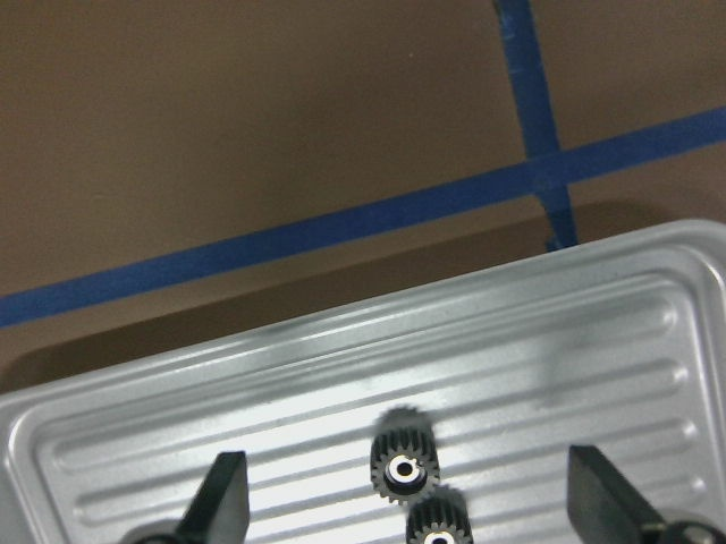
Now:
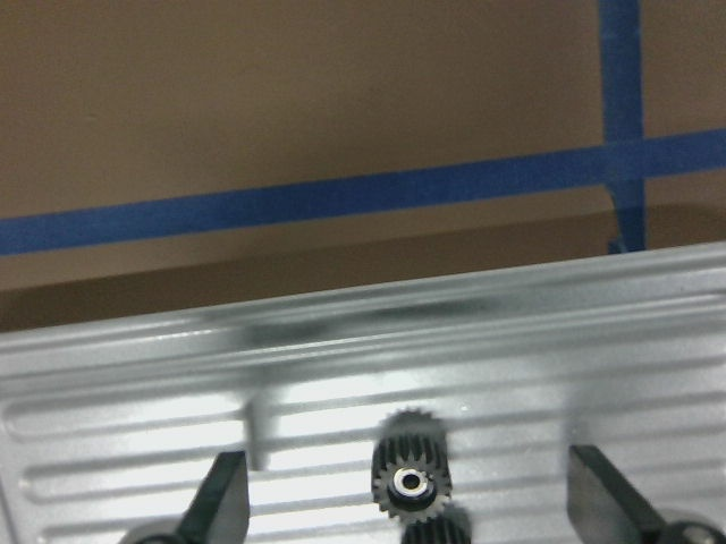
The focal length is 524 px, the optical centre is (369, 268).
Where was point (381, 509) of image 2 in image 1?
[382, 496]
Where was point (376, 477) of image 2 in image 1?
[373, 468]
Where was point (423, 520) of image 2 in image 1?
[419, 502]
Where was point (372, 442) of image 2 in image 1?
[369, 440]
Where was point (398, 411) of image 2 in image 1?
[388, 410]
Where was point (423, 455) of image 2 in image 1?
[410, 444]
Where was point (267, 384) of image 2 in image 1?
[272, 400]
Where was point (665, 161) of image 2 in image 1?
[582, 167]
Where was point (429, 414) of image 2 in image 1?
[414, 409]
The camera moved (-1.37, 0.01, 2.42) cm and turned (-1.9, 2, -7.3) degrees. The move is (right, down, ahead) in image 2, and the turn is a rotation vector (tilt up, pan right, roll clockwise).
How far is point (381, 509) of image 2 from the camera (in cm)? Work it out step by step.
In image 1: (382, 496)
Lens distortion: small
Without the rotation = (382, 496) rotated by (1.9, -2, 7.3) degrees = (336, 474)
Shift in x = 336 − 381 = -45 px
Pixels from centre = 336 − 369 = -33 px
Depth = (focal length × move right − pixels from centre × move ahead) ÷ shift = (524 × (-1.37) − (-33) × 2.42) ÷ (-45) = (-717.88 − (-79.86)) ÷ (-45) = -638.02 ÷ (-45) = 14.2 cm
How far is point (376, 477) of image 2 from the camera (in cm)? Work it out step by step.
In image 1: (373, 468)
Lens distortion: small
Without the rotation = (373, 468) rotated by (1.9, -2, 7.3) degrees = (331, 446)
Shift in x = 331 − 376 = -45 px
Pixels from centre = 331 − 369 = -38 px
Depth = (focal length × move right − pixels from centre × move ahead) ÷ shift = (524 × (-1.37) − (-38) × 2.42) ÷ (-45) = (-717.88 − (-91.96)) ÷ (-45) = -625.92 ÷ (-45) = 13.9 cm
